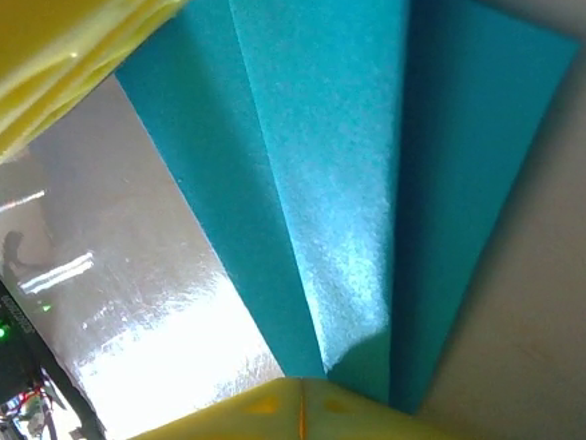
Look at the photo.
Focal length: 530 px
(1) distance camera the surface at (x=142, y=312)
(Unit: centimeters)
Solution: 16.9 centimeters
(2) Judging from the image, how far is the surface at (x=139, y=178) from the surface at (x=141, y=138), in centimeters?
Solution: 1.3 centimeters
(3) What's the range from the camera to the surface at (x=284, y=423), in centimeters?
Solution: 7.3 centimeters
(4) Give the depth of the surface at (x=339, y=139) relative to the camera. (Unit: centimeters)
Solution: 6.5 centimeters
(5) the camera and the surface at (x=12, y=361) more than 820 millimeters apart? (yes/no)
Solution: no
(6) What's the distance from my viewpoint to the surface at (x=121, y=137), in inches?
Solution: 4.8 inches
